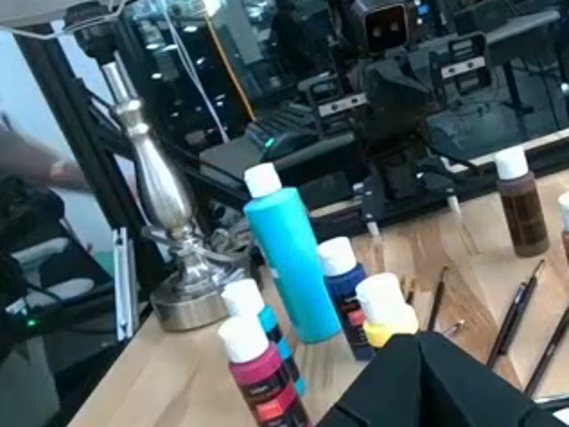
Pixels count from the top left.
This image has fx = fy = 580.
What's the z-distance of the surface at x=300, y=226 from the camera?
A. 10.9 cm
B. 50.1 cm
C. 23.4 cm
B. 50.1 cm
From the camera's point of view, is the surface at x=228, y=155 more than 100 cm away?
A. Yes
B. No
A. Yes
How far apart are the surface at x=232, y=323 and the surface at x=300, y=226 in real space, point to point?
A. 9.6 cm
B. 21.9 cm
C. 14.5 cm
C. 14.5 cm
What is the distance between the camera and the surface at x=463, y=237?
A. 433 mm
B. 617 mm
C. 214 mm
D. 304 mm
B. 617 mm
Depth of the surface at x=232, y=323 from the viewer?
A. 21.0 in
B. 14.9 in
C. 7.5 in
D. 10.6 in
B. 14.9 in
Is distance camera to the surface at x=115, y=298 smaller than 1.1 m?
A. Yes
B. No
A. Yes
